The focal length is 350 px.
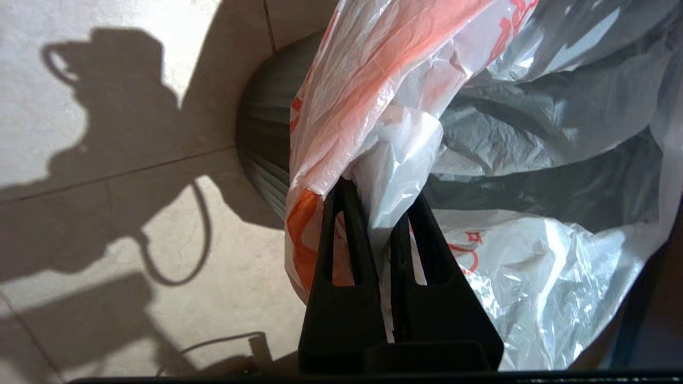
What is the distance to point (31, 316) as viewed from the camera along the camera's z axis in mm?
380

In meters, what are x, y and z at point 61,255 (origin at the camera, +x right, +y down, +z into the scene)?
(-0.298, 0.063, 0.373)

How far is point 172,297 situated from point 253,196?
165mm

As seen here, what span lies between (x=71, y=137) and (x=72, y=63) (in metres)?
0.07

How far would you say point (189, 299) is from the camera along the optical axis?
45.4 centimetres

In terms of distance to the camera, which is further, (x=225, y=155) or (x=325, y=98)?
(x=225, y=155)

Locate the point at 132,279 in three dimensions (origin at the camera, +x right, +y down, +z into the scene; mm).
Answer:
(-246, 99, 414)

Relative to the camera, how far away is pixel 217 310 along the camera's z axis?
1.555 feet

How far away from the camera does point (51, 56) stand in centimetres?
31.7

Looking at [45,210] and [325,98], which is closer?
[325,98]

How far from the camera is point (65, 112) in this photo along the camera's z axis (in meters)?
0.34

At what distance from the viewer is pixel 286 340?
0.54 metres

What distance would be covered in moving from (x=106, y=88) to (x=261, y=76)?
151mm

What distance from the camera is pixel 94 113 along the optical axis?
345mm

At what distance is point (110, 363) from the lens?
1.424ft

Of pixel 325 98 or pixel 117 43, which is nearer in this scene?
pixel 325 98

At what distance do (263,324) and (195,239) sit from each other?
0.17m

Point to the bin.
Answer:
[261, 143]
